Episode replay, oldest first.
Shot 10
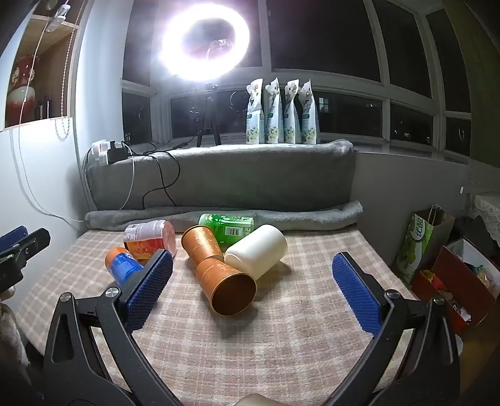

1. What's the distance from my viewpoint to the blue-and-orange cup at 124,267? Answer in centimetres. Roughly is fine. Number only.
25
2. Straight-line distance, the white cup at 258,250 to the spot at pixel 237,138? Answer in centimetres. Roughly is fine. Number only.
104
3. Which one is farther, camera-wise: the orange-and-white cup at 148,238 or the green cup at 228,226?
green cup
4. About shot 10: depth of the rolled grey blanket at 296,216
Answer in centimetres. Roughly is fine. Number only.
45
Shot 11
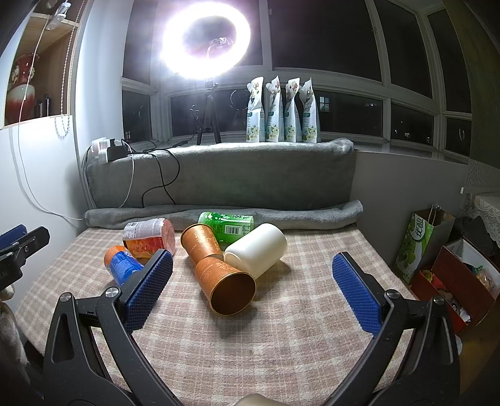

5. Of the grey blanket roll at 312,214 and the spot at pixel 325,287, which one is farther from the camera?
grey blanket roll at 312,214
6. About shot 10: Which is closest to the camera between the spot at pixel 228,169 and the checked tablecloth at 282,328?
checked tablecloth at 282,328
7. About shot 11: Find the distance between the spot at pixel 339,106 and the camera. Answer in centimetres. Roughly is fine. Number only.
112
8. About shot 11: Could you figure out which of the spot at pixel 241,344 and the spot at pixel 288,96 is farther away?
spot at pixel 288,96
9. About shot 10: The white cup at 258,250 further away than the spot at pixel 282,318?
Yes
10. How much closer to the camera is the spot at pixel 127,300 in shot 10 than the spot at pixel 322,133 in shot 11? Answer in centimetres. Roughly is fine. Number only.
111
